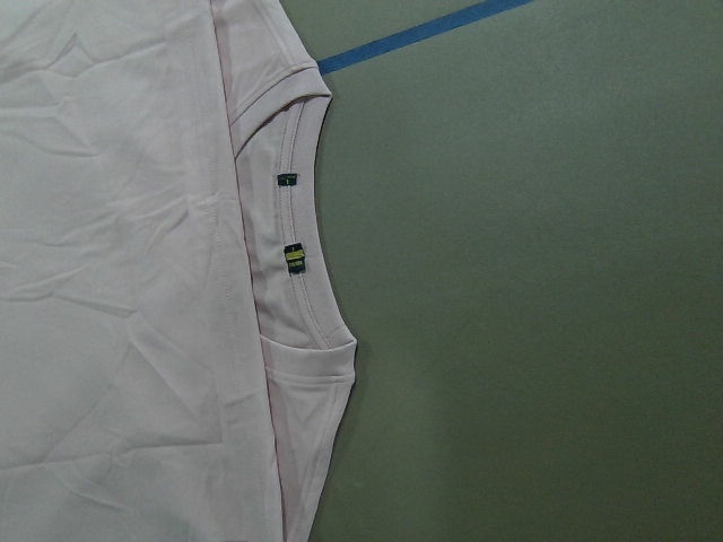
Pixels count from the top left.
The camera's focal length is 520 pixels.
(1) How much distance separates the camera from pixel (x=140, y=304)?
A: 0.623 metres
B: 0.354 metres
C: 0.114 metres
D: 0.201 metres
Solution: B
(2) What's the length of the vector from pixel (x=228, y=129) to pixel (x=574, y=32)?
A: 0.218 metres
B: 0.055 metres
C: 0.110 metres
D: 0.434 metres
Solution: A
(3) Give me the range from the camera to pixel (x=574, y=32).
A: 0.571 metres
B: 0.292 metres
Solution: B
